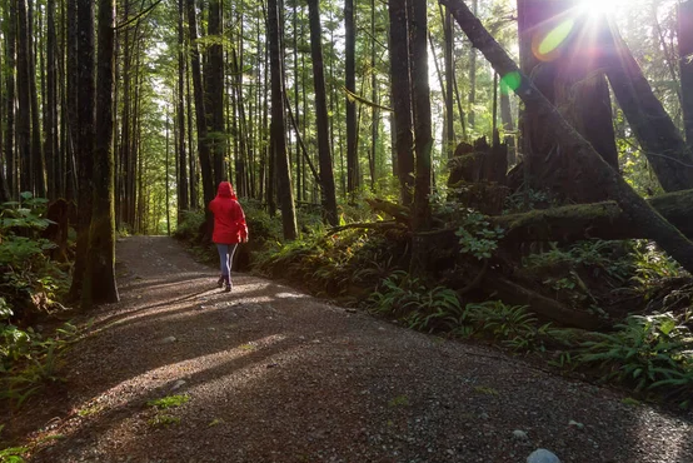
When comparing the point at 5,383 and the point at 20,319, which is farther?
the point at 20,319

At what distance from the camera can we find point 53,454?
272 centimetres

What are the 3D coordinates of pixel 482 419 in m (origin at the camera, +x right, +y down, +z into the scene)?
(0.89, 1.24, 2.75)

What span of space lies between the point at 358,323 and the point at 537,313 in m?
2.40

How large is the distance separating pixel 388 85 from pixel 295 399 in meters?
20.0

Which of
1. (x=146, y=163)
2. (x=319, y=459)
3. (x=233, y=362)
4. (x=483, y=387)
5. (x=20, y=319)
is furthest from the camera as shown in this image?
(x=146, y=163)

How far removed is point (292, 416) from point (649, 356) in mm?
3361

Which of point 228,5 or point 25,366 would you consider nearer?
point 25,366

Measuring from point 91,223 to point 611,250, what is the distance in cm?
845

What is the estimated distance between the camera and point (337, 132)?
33700mm

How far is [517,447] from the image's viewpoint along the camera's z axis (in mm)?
2428

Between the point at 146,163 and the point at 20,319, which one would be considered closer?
the point at 20,319

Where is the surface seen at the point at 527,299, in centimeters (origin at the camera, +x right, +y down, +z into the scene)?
(246, 93, 572)

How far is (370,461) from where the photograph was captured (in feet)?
7.68

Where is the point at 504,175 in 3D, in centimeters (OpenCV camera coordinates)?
(328, -115, 873)

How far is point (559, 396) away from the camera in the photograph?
3226mm

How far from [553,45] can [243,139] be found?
56.1 feet

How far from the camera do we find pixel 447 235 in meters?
6.73

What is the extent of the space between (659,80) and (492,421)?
2204 cm

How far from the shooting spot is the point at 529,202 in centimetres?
793

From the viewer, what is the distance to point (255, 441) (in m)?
2.60

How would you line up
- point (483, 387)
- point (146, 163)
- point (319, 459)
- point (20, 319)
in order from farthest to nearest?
point (146, 163) → point (20, 319) → point (483, 387) → point (319, 459)

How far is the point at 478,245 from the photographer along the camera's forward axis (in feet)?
19.2
